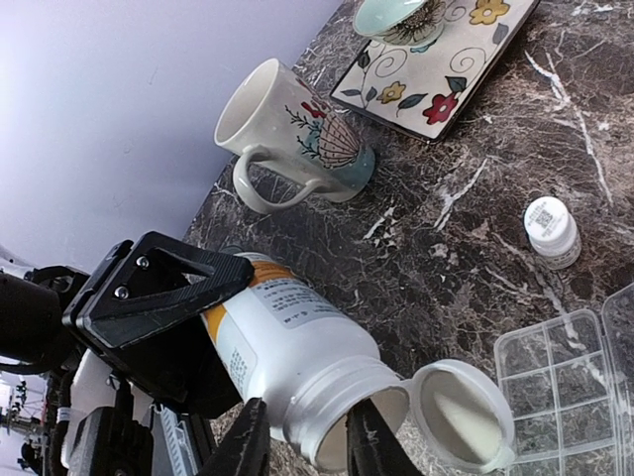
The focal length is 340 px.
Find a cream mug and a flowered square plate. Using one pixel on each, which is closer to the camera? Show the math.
Cream mug: at (275, 123), depth: about 25.3 cm
Flowered square plate: at (414, 89), depth: about 31.5 cm
Depths: 25.3 < 31.5
Answer: cream mug
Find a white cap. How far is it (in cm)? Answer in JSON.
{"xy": [549, 225], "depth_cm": 14.4}
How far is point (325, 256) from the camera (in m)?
0.336
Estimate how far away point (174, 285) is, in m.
0.171
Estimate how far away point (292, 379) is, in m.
0.093
